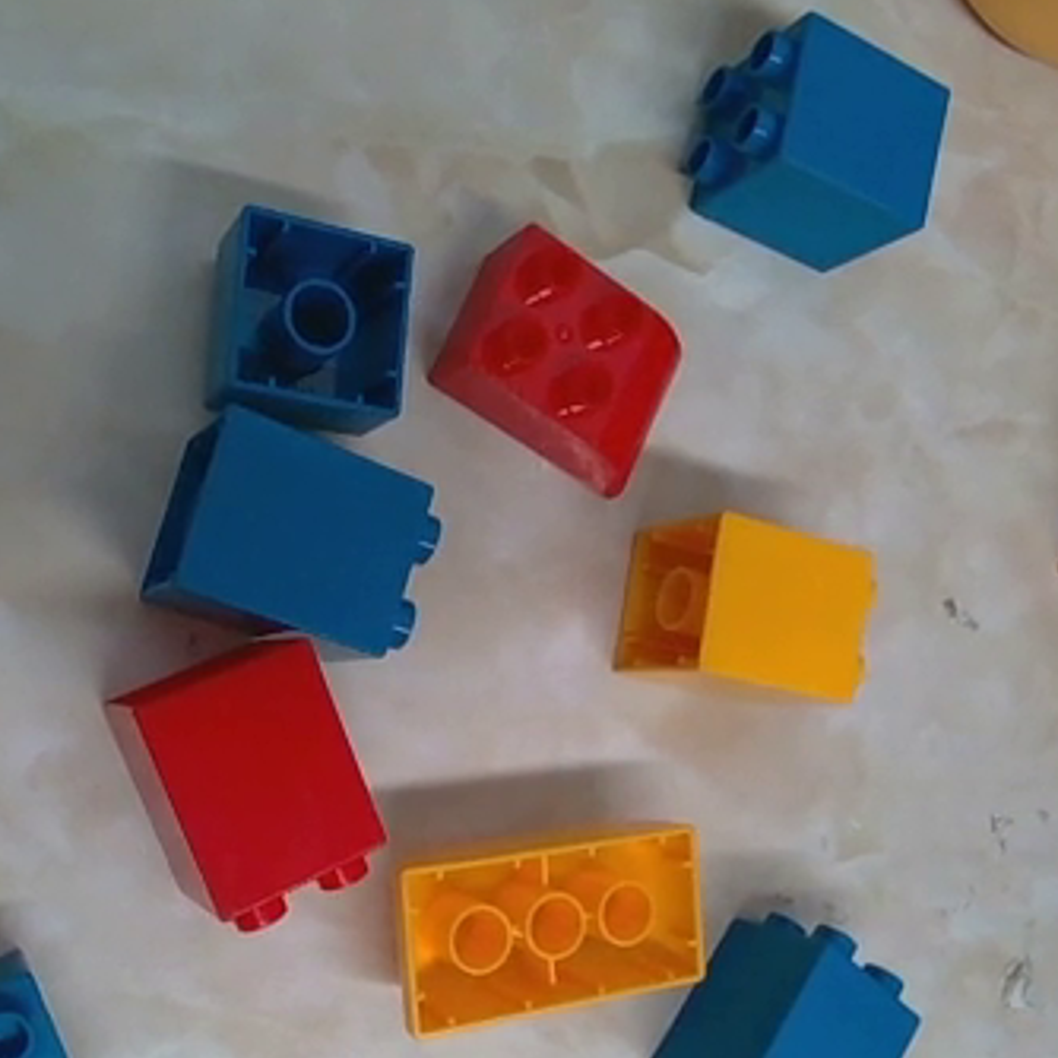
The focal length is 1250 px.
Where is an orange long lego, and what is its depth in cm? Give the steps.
Location: (552, 932)
Edge pixels: (536, 839), (564, 1008)
Span in pixels = sqrt((564 - 536)**2 + (1008 - 839)**2) = 171 px
Physical span ~ 3.3 cm
Depth = focal length * physical span / span in pixels = 1250 * 3.3 / 171 = 24.1 cm
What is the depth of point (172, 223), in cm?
22.9
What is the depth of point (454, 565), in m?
0.252
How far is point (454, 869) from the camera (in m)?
0.229
